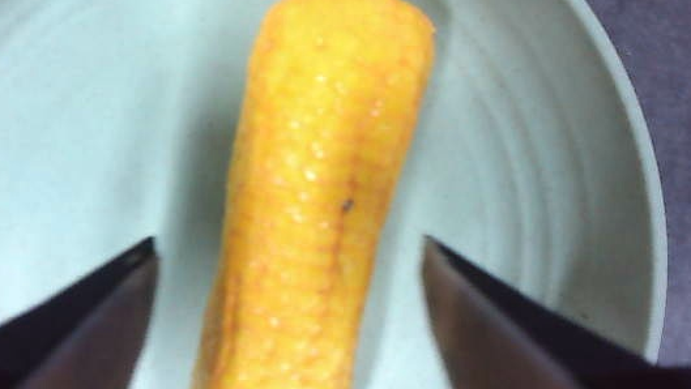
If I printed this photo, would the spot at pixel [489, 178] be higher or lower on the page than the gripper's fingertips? higher
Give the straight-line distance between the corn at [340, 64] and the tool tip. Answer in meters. around 0.045 m
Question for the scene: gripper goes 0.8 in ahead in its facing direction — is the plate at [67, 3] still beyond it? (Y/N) Y
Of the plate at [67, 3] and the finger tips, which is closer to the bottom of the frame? the finger tips
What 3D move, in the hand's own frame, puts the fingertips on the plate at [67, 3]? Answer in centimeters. left by 5.6 cm; up by 5.0 cm; forward by 3.6 cm
